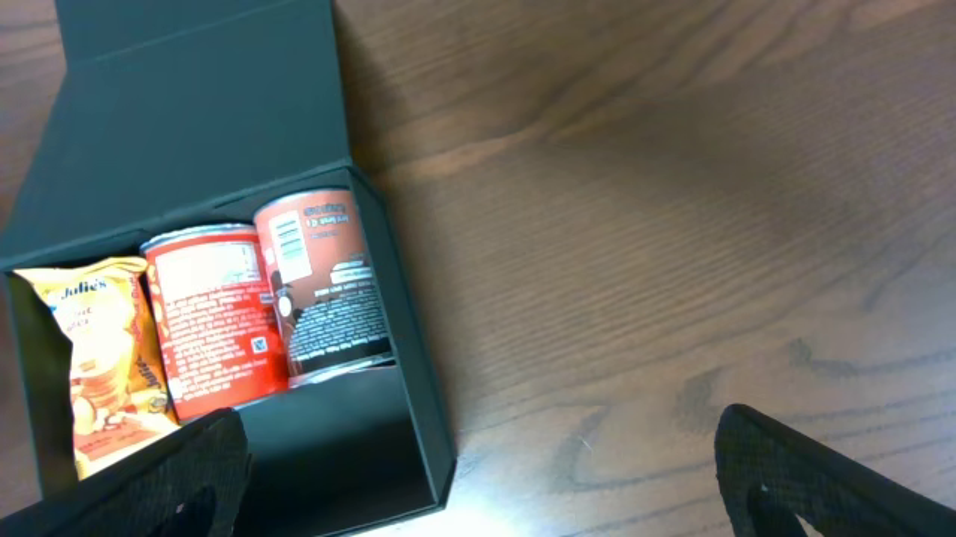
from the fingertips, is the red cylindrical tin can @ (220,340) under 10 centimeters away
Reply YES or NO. NO
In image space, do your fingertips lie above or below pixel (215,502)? Above
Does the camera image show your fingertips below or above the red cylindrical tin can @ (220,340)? Below
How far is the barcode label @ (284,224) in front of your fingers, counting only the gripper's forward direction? 17.6 centimeters
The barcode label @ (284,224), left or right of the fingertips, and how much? Left by 10.4 centimeters
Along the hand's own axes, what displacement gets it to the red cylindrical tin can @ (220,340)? Left by 13.7 centimeters / down by 7.3 centimeters / forward by 14.6 centimeters
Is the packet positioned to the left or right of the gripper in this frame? Left
